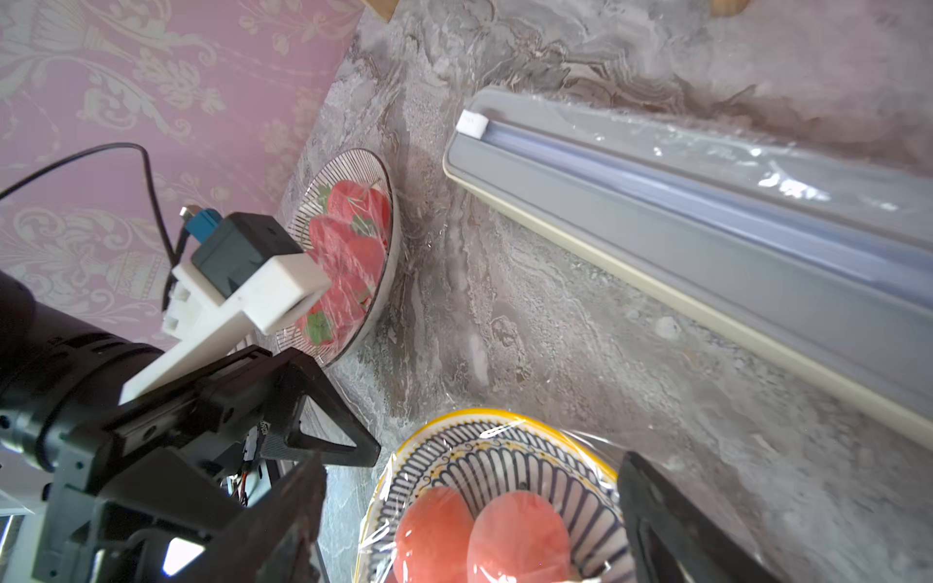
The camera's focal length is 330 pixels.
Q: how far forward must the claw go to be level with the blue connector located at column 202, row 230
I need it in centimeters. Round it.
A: 8 centimeters
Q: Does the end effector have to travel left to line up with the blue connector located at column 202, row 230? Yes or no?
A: yes
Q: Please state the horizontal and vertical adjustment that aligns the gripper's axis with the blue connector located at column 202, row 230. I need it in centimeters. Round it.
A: left by 12 centimeters and up by 4 centimeters
